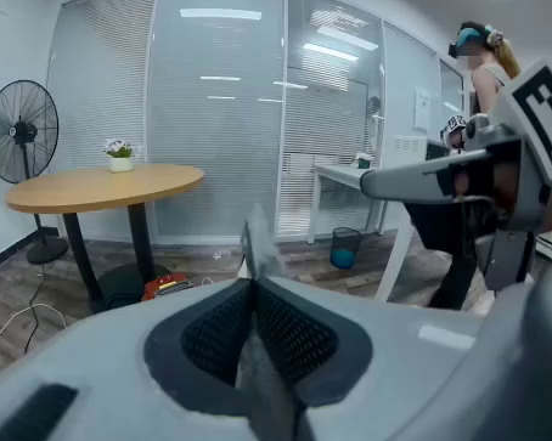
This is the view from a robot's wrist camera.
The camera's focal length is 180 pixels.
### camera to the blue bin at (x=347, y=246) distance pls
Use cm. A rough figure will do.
144 cm.

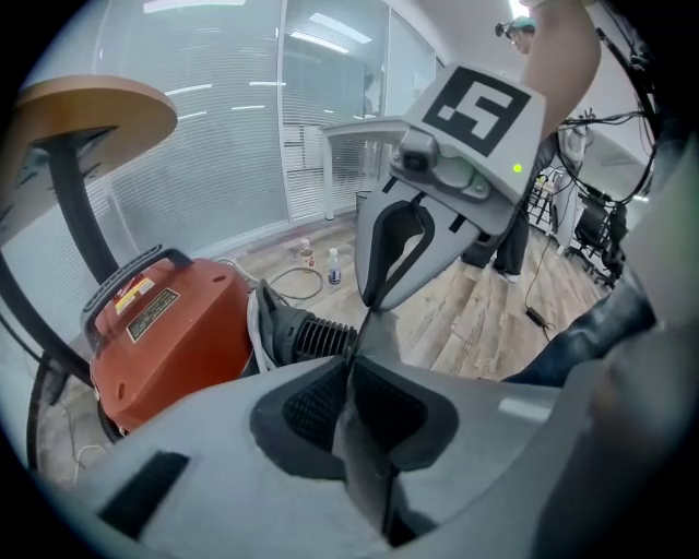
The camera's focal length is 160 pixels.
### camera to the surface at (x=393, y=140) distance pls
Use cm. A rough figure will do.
96 cm.

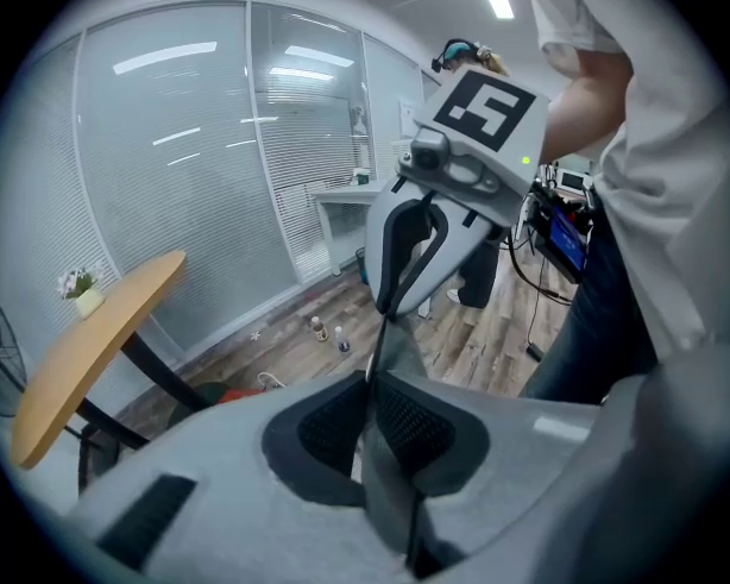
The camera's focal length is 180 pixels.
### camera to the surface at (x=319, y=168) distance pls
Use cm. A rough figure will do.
120 cm.

